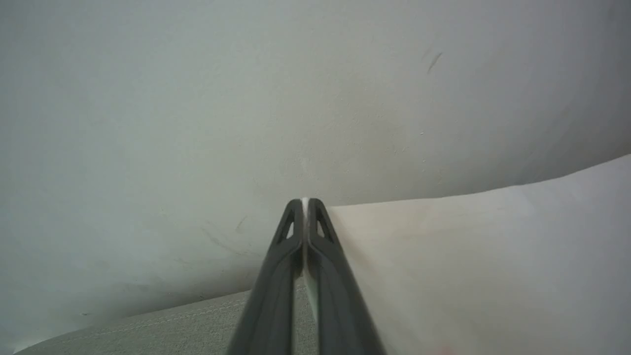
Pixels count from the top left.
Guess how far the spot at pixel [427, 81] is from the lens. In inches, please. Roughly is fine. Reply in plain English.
The range from the camera to the spot at pixel [427, 81] is 7 inches.
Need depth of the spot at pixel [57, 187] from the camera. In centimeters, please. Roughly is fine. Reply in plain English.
The distance from the camera to the spot at pixel [57, 187] is 22 centimeters.
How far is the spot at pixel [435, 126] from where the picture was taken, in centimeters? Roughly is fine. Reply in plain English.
The depth of the spot at pixel [435, 126] is 21 centimeters.
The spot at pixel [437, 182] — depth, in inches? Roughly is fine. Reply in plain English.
Seen from the camera, the spot at pixel [437, 182] lies at a depth of 10 inches.
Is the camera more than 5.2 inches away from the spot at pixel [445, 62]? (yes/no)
yes
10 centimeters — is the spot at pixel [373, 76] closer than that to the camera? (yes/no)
no
